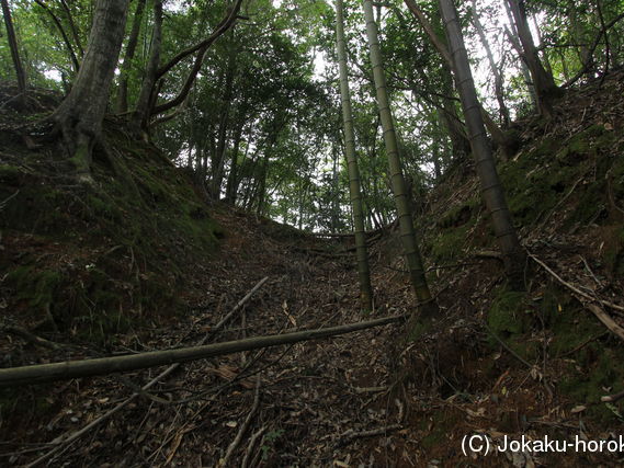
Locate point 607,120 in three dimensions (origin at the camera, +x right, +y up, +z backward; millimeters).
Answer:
(3159, 1220, -3247)

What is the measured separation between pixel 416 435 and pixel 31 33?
57.0 ft

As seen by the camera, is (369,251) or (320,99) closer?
(369,251)

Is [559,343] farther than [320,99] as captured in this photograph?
No

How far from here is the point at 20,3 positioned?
7.39 meters

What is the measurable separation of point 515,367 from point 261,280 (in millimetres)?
4214

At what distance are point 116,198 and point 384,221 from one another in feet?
22.8

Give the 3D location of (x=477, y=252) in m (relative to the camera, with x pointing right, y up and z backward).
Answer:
(1.67, -0.19, -3.07)

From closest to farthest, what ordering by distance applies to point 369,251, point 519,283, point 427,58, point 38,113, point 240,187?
point 519,283
point 38,113
point 427,58
point 369,251
point 240,187

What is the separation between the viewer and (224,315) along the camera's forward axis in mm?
4169

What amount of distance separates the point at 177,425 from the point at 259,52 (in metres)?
10.5

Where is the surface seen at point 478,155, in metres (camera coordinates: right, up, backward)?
(1.37, 0.65, -2.50)

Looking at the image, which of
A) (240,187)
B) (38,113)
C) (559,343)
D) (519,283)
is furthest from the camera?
(240,187)

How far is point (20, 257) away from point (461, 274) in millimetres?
4400

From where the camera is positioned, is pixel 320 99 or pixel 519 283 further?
pixel 320 99

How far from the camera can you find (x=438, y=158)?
953 centimetres

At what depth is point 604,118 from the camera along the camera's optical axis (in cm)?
330

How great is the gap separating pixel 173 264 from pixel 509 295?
4.18 meters

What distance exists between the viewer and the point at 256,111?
10722 millimetres

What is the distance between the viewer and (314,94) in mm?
10515

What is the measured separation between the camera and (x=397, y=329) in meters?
3.30

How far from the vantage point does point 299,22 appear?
11.2m

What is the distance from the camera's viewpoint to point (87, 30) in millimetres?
8119
